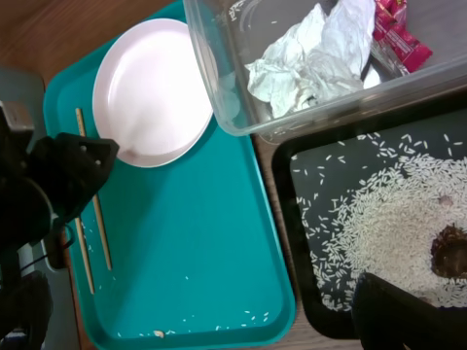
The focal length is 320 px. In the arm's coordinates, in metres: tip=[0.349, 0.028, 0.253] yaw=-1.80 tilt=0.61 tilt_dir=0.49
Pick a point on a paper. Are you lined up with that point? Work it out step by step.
Paper: at (305, 72)
Spot straight below the gripper: (305, 213)
Offset right in the picture ~ 0.004 m
Offset up in the picture ~ 0.133 m
Picture right, in the arm's axes = (cos(yaw), sin(yaw)) = (cos(-1.80), sin(-1.80)) = (-0.227, -0.974)
Picture up, in the arm's axes = (-sin(yaw), cos(yaw)) = (0.974, -0.227)
Move = offset right * picture right + offset up * picture up = 0.004 * (-0.227, -0.974) + 0.133 * (0.974, -0.227) = (0.129, -0.034) m
New position = tip + move = (0.349, 0.028) + (0.129, -0.034) = (0.478, -0.006) m
Distance to move = sqrt(0.129**2 + (-0.034)**2) = 0.133 m
Lined up (within 0.02 m)? 0.133 >= 0.02, so no
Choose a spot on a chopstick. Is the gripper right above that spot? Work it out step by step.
Chopstick: at (79, 111)
Spot straight below the gripper: (305, 213)
Offset right in the picture ~ -0.322 m
Offset up in the picture ~ 0.132 m
Picture right, in the arm's axes = (cos(yaw), sin(yaw)) = (cos(-1.80), sin(-1.80)) = (-0.227, -0.974)
Picture up, in the arm's axes = (-sin(yaw), cos(yaw)) = (0.974, -0.227)
Move = offset right * picture right + offset up * picture up = -0.322 * (-0.227, -0.974) + 0.132 * (0.974, -0.227) = (0.202, 0.284) m
New position = tip + move = (0.349, 0.028) + (0.202, 0.284) = (0.551, 0.312) m
Distance to move = sqrt(0.202**2 + 0.284**2) = 0.349 m
Lined up (within 0.02 m)? 0.349 >= 0.02, so no
